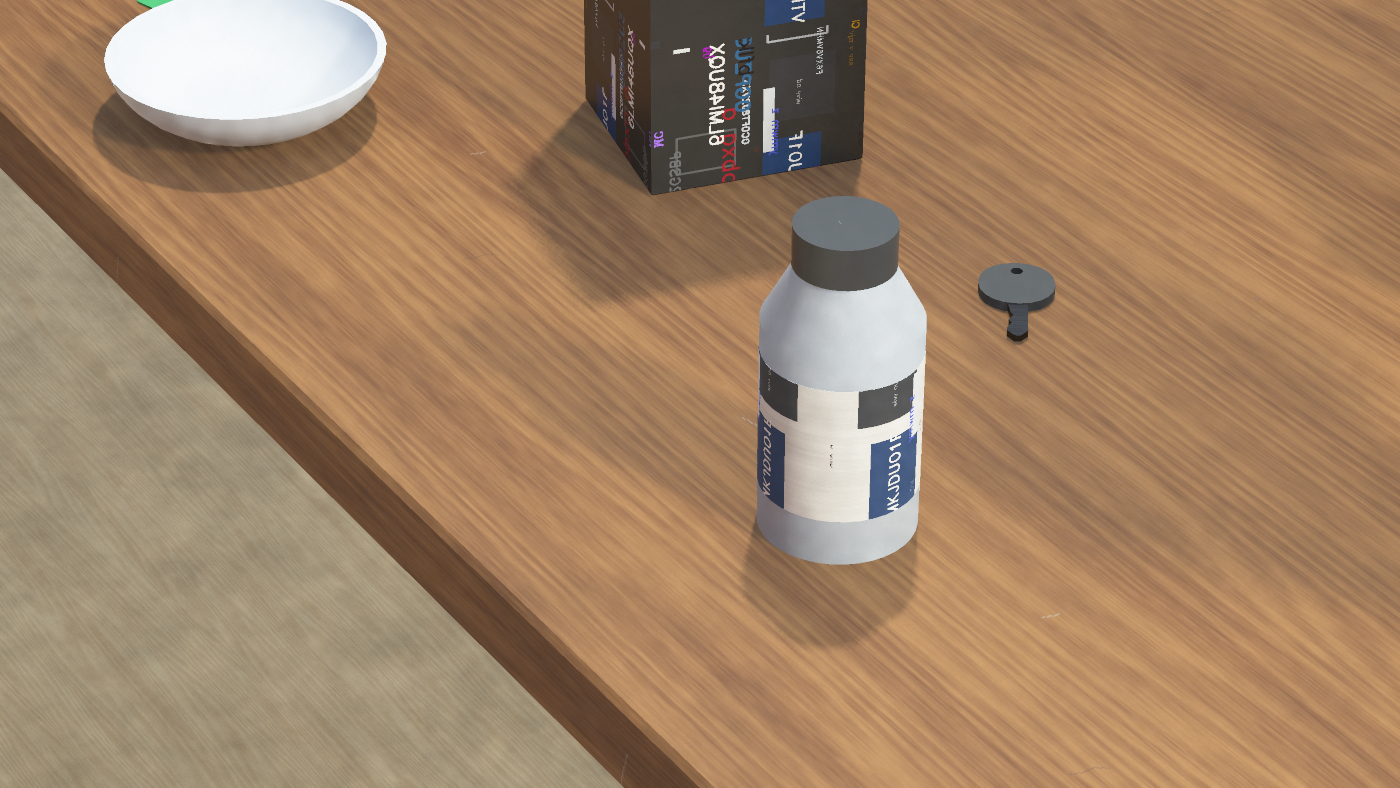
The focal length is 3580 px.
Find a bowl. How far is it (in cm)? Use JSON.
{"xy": [245, 67], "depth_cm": 127.3}
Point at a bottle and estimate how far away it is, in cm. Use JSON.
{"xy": [841, 389], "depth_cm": 99.8}
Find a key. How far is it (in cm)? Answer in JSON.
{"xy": [1016, 293], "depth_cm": 114.9}
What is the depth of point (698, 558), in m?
1.033
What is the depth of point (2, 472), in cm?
226.0
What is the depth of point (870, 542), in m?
1.029
